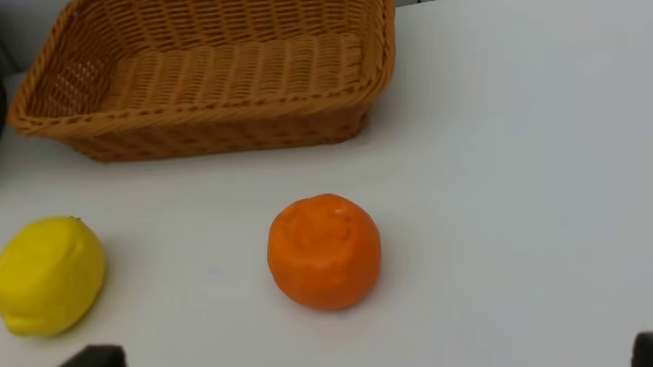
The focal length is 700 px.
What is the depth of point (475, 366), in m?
0.407
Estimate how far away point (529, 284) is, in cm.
43.6
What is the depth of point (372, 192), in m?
0.506
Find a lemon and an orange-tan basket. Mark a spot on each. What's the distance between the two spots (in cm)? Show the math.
Lemon: at (47, 274), depth: about 43.8 cm
Orange-tan basket: at (203, 131), depth: about 52.3 cm
Difference across the image: about 12.3 cm
Depth difference = 52.3 - 43.8 = 8.5 cm
Distance = sqrt(difference across the image^2 + depth difference^2) = sqrt(12.3^2 + 8.5^2) = 15.0 cm
